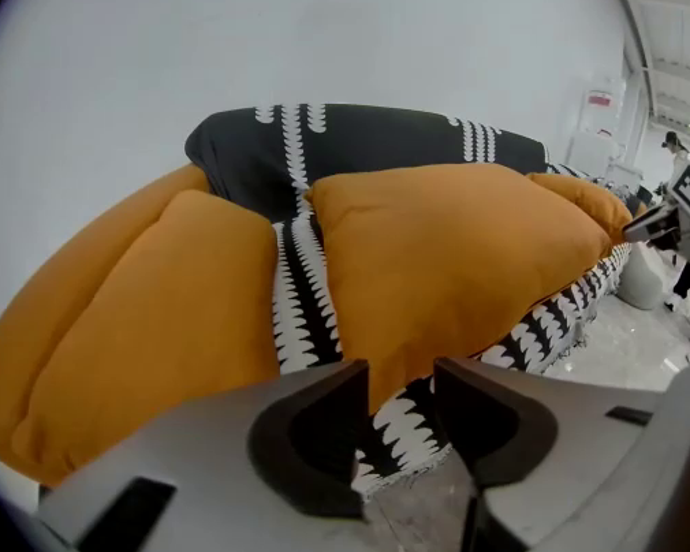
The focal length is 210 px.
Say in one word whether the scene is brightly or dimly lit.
Brightly
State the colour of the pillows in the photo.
The pillows are mustard orange.
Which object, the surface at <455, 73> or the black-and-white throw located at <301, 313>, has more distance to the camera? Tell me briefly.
The surface at <455, 73> is the more distant one.
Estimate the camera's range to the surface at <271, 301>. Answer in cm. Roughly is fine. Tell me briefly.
I'd estimate 26 centimetres.
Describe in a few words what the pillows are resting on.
A seat covered with patterned fabric
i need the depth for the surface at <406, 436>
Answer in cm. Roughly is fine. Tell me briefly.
It's roughly 17 centimetres from the lens.
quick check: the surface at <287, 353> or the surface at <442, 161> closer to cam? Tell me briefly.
The surface at <287, 353> is in front.
